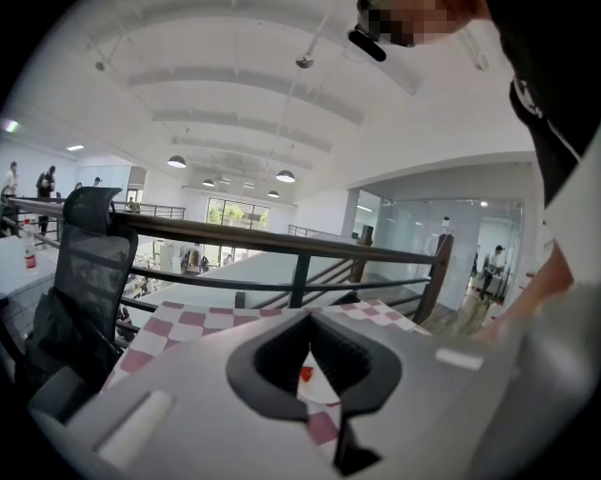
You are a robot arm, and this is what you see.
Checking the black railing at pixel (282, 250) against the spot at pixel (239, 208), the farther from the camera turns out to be the spot at pixel (239, 208).
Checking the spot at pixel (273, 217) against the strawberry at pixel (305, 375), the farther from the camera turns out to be the spot at pixel (273, 217).
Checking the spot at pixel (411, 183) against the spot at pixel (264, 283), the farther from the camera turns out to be the spot at pixel (411, 183).
